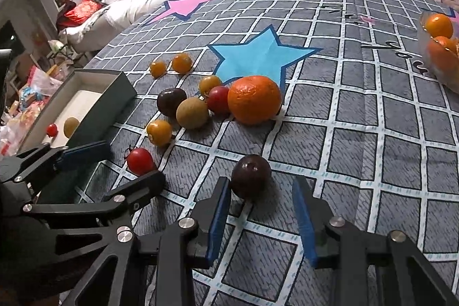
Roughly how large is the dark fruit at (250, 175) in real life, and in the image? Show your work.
Actual size ~ 2.7 cm
Edges: (235, 194), (264, 159)
Size in pixels = sqrt((264 - 235)**2 + (194 - 159)**2) = 45 px
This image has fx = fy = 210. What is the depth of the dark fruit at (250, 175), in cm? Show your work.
Distance = focal length * actual size / size in pixels = 210 * 2.7 / 45 = 12.6 cm
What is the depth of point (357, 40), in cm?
21.2
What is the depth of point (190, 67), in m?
0.22
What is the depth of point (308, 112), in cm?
16.1
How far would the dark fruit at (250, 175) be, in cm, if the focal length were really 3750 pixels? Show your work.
Distance = focal length * actual size / size in pixels = 3750 * 2.7 / 45 = 225.0 cm
